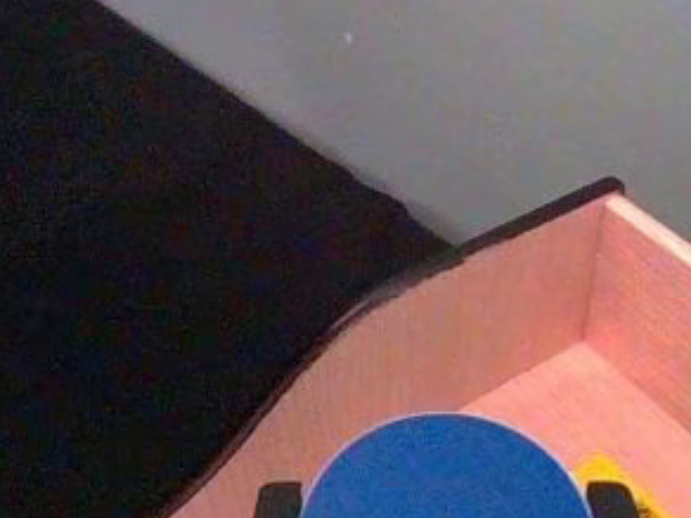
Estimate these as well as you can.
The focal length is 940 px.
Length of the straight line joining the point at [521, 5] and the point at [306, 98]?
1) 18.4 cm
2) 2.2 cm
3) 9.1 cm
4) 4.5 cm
1

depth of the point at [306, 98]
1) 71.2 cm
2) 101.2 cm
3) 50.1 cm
3

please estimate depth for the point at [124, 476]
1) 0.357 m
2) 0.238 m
1

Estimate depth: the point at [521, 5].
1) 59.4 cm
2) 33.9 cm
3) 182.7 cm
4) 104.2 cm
2

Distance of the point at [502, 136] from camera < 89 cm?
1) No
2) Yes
2

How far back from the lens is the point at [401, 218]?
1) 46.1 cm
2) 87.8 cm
1

